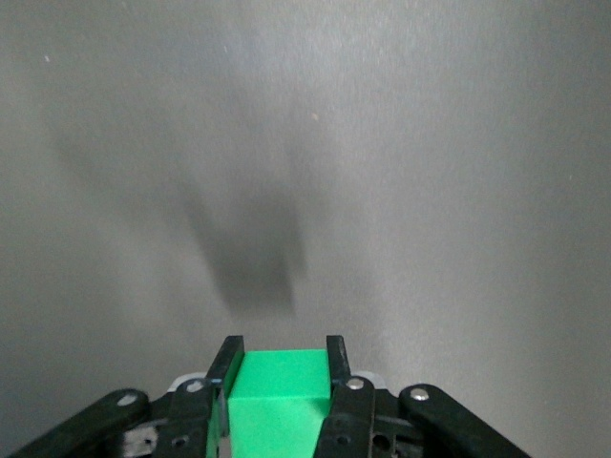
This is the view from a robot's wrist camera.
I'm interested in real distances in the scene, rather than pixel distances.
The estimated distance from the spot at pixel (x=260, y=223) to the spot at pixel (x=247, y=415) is 10 cm.
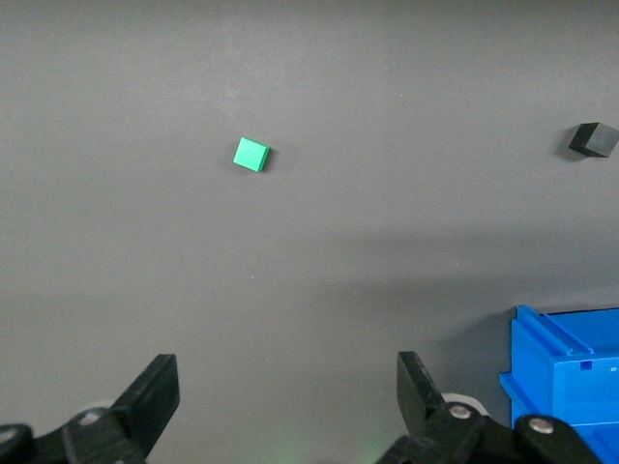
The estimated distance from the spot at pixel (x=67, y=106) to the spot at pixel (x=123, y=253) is 22 cm.
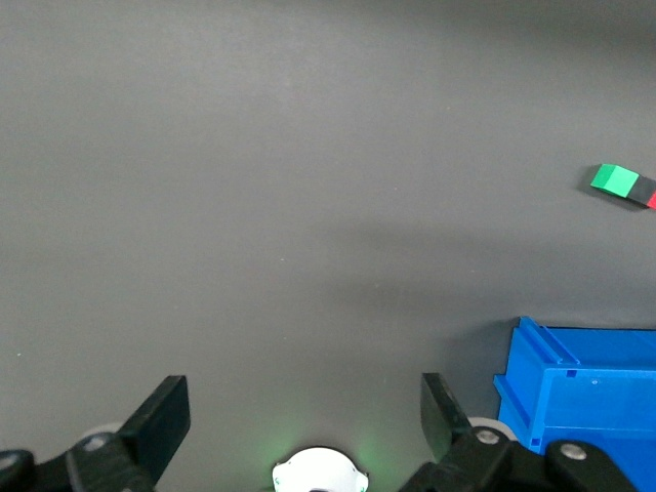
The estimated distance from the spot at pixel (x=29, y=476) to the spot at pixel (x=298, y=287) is 56 cm.
